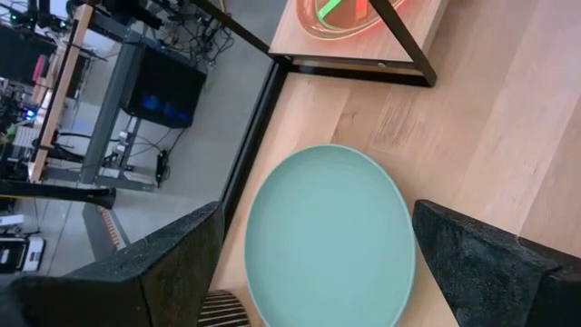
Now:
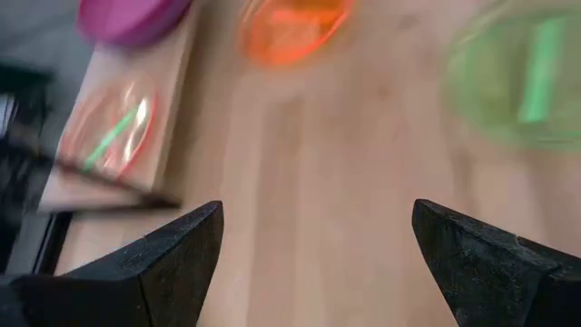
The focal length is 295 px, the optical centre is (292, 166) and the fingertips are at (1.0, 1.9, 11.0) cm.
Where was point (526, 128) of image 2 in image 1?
out of view
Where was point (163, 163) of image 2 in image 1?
[437, 22]
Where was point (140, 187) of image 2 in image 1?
[402, 45]
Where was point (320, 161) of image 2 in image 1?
out of view
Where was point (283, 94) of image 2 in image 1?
out of view
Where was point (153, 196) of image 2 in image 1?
[414, 61]
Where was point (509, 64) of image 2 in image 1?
out of view
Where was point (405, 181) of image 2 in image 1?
out of view
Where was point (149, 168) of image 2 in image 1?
[418, 23]
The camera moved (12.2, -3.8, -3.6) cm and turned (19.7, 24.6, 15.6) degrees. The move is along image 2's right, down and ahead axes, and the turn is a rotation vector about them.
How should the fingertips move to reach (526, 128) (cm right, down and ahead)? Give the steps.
In image 1: out of view, so can't triangulate
Depth by eye ~ 23.3 cm
Right of the camera ~ 18.7 cm
Down from the camera ~ -3.1 cm
Offset = (right, down, depth) - fingertips = (18.7, -3.1, 23.3) - (1.0, 1.9, 11.0) = (17.7, -5.0, 12.3) cm
Is that point where the fingertips would close? no
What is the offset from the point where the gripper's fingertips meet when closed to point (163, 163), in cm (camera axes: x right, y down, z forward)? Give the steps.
In image 1: (437, 22)
Lens distortion: small
Corrected for the turn = (437, 22) rotated by (-19.7, -24.6, -15.6) degrees = (271, 128)
Shift in x = 271 - 163 = 108 px
Pixels from centre = 271 - 292 = -21 px
Depth = (focal length * move right - pixels from centre * move ahead) / shift = (295 * 12.2 - (-21) * (-3.6)) / 108 = (3599 - 75.6) / 108 = 3523.4 / 108 = 32.6 cm
Right of the camera = (x - centre x) * depth / focal length = (163 - 292) * 32.6 / 295 = -14.3 cm
Down from the camera = (y - centre y) * depth / focal length = (163 - 166) * 32.6 / 295 = -0.3 cm
Offset = (right, down, depth) - fingertips = (-14.3, -0.3, 32.6) - (1.0, 1.9, 11.0) = (-15.3, -2.2, 21.6) cm
Is that point where the fingertips would close? no
